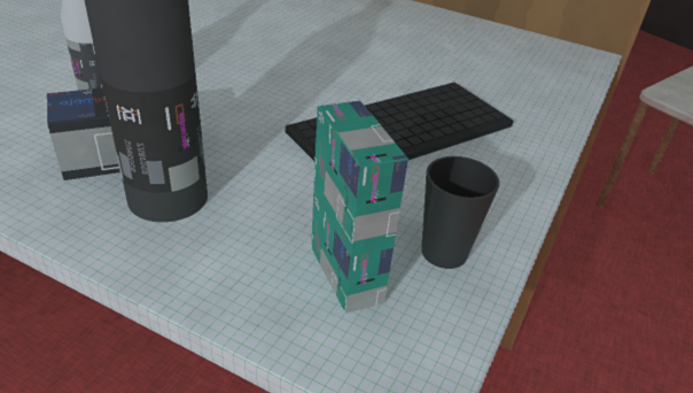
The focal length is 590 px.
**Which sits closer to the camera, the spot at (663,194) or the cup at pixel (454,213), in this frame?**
cup at pixel (454,213)

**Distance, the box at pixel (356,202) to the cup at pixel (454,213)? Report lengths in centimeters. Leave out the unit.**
12.7

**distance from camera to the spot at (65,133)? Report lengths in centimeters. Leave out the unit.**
65.6

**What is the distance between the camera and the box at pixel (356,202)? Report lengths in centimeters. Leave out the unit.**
47.8

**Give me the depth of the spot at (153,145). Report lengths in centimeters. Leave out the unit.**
58.4

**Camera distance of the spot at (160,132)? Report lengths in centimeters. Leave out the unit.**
57.8

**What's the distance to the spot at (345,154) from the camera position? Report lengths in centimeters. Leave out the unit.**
48.0

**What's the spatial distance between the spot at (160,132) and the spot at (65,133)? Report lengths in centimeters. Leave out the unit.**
14.8

